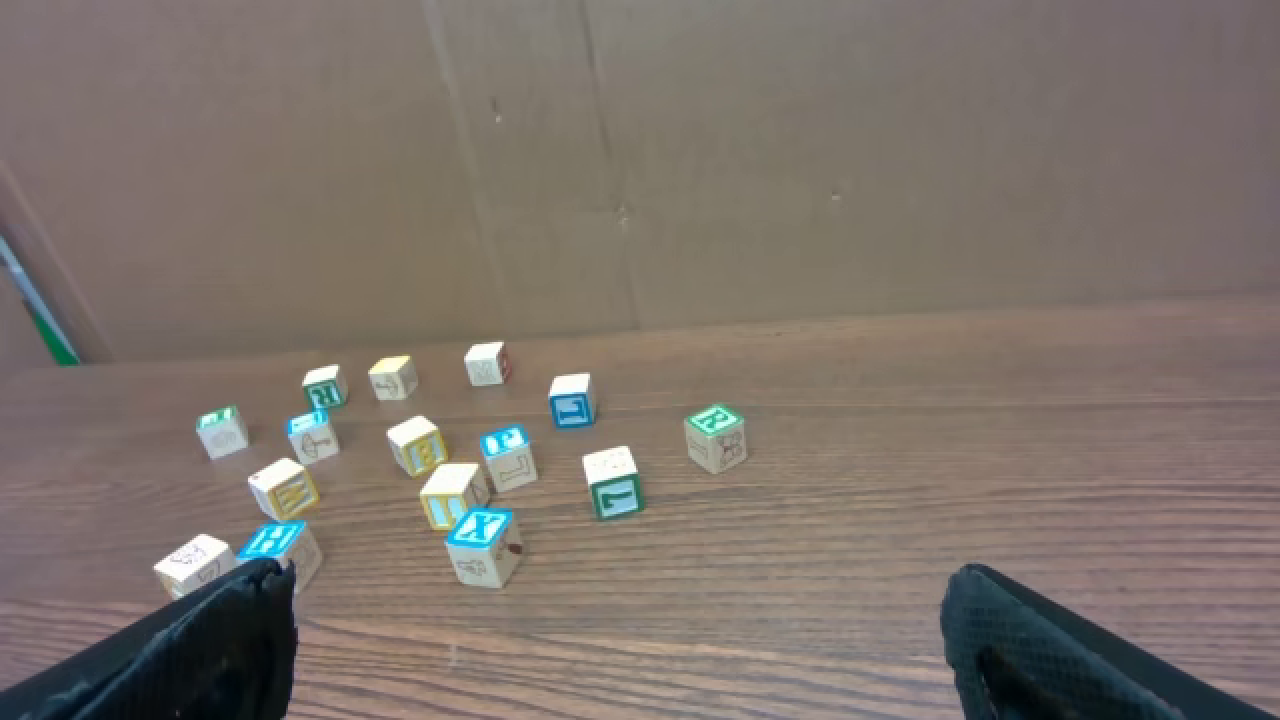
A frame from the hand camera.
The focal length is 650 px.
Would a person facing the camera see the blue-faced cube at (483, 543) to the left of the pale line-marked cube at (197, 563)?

yes

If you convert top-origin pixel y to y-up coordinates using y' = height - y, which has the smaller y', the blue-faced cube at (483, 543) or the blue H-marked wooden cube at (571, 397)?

the blue-faced cube

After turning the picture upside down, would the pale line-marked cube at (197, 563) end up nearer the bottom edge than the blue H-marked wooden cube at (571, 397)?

no

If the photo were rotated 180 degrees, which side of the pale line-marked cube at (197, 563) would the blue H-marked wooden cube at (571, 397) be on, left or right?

left

